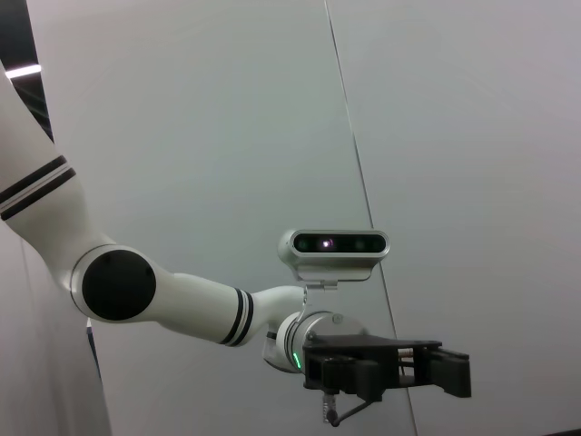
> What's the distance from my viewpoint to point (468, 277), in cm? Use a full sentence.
From the lens, point (468, 277) is about 74.9 centimetres away.
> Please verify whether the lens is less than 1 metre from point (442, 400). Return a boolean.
True
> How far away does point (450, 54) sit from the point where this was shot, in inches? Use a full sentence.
From the viewpoint of this photo, point (450, 54) is 29.9 inches away.
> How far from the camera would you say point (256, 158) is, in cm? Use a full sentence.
Point (256, 158) lies at roughly 75.8 centimetres from the camera.
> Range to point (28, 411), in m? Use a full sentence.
From where the picture was taken, point (28, 411) is about 1.410 metres away.
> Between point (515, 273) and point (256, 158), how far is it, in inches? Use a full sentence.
From point (256, 158) to point (515, 273) it is 15.1 inches.
